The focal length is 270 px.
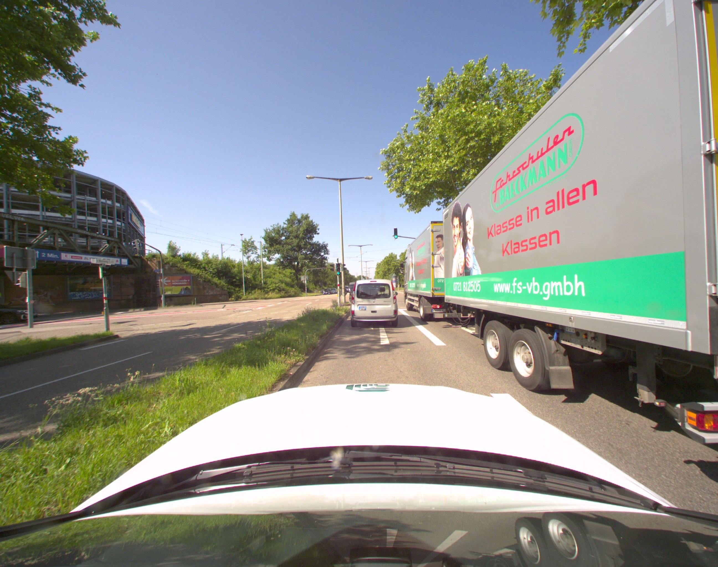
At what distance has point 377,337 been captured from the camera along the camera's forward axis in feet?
26.1

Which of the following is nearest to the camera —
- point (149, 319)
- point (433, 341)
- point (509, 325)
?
point (509, 325)

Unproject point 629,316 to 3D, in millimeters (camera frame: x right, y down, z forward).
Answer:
(2208, 284, 2236)

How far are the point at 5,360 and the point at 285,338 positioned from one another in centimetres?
783

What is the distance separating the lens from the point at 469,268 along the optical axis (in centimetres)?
580

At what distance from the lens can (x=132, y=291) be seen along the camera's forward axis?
34.1 m

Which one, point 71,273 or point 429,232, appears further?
point 71,273

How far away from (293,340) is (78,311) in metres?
40.5

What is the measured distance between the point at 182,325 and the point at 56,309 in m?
29.7

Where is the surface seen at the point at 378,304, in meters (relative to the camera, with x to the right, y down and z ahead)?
(0.51, 0.79, 9.38)

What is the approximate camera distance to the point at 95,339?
10.1 metres

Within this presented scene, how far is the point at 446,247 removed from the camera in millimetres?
7451

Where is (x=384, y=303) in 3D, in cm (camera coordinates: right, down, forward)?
(72, 73, 942)

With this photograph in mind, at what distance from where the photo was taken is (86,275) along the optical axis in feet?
104

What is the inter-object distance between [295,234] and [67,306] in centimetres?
4203

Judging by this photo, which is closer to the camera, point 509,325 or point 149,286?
point 509,325

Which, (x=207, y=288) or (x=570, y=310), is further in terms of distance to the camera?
(x=207, y=288)

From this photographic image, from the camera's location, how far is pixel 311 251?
72194 mm

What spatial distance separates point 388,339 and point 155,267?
39783mm

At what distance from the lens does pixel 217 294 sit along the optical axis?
39.1 meters

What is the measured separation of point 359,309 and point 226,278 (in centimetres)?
3977

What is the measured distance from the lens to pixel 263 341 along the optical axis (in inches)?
258

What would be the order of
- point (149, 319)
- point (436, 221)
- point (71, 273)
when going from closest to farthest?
point (436, 221), point (149, 319), point (71, 273)
